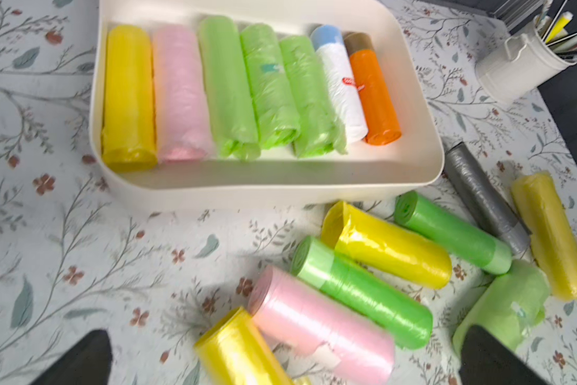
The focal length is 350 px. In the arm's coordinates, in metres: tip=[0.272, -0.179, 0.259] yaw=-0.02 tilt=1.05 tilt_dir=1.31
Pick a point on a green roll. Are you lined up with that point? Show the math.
Green roll: at (418, 214)
Going straight down, the gripper lands at: (170, 361)
Error right in the picture: about 0.250 m
Error up in the picture: about 0.136 m
Picture right, in the arm's axes = (cos(yaw), sin(yaw)) = (cos(-0.02), sin(-0.02)) = (1.000, -0.020)
Picture up, in the arm's axes = (-sin(yaw), cos(yaw)) = (0.020, 1.000)
Move = error right * picture right + error up * picture up = 0.250 * (1.000, -0.020) + 0.136 * (0.020, 1.000) = (0.253, 0.131) m
Target = tip + move = (0.272, -0.179) + (0.253, 0.131) = (0.525, -0.048) m
Distance to move = sqrt(0.253^2 + 0.131^2) = 0.285 m
Lined up (within 0.02 m)? 0.285 >= 0.02, so no
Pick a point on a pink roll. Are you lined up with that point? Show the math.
Pink roll: at (296, 315)
Going straight down, the gripper lands at: (170, 361)
Error right in the picture: about 0.090 m
Error up in the picture: about 0.031 m
Picture right, in the arm's axes = (cos(yaw), sin(yaw)) = (cos(-0.02), sin(-0.02)) = (1.000, -0.020)
Picture up, in the arm's axes = (-sin(yaw), cos(yaw)) = (0.020, 1.000)
Move = error right * picture right + error up * picture up = 0.090 * (1.000, -0.020) + 0.031 * (0.020, 1.000) = (0.091, 0.029) m
Target = tip + move = (0.272, -0.179) + (0.091, 0.029) = (0.363, -0.150) m
Distance to move = sqrt(0.091^2 + 0.029^2) = 0.096 m
Lined up (within 0.02 m)? 0.096 >= 0.02, so no
